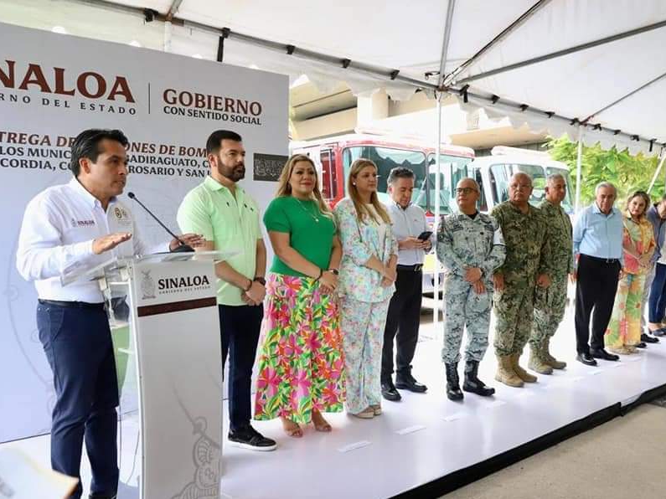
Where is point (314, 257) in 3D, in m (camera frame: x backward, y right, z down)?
(-2.66, -0.09, 0.04)

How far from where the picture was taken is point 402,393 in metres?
3.46

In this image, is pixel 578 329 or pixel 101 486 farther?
pixel 578 329

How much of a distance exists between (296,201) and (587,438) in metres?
2.07

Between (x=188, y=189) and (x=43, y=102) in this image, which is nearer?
(x=43, y=102)

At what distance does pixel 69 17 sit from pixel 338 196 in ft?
13.9

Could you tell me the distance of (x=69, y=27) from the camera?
2798mm

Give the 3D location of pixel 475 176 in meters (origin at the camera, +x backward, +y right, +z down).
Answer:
(-8.02, 2.15, -1.11)

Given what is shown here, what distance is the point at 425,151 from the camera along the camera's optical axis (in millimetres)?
7317

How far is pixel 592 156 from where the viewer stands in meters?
11.9

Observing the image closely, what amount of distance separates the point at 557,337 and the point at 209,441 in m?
4.24

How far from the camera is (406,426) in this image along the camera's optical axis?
2.91 meters

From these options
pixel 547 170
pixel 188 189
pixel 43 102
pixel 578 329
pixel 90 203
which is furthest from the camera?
pixel 547 170

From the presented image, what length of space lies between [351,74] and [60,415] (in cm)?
270

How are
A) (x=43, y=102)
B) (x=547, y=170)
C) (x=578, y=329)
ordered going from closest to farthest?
1. (x=43, y=102)
2. (x=578, y=329)
3. (x=547, y=170)

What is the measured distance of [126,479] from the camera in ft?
5.73

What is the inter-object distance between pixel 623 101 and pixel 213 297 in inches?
179

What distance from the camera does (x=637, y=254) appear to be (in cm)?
442

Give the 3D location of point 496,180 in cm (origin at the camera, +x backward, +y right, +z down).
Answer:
(-799, 246, -104)

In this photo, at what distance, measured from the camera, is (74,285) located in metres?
1.83

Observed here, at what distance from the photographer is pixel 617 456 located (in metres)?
2.69

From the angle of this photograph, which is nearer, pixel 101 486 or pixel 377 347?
pixel 101 486

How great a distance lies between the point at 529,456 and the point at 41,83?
3.03m
